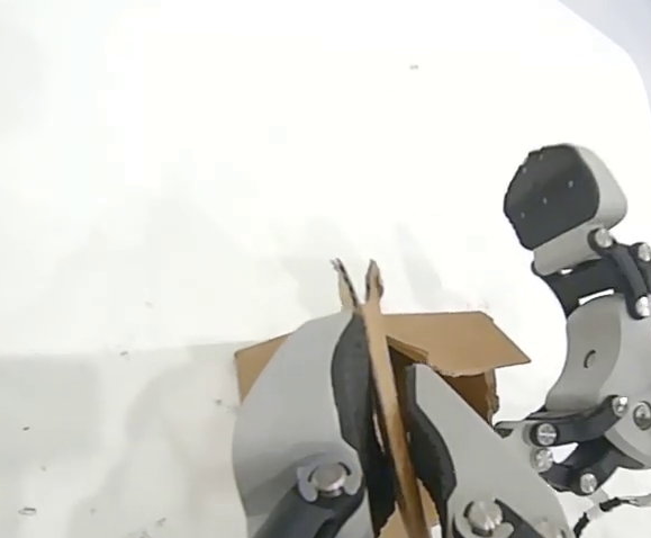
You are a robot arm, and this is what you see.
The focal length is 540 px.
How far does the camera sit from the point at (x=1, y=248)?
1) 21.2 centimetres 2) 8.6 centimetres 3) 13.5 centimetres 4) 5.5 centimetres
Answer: 1
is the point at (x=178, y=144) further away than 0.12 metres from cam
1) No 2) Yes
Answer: 2
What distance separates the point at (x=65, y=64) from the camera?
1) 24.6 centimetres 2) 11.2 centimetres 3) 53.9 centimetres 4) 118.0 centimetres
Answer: 1
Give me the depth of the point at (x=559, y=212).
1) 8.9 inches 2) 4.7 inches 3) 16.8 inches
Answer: 1
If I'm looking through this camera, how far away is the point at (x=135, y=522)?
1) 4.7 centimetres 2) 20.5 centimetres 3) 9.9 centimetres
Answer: 2
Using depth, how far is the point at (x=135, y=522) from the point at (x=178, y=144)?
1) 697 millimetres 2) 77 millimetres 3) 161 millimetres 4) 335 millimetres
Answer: 3
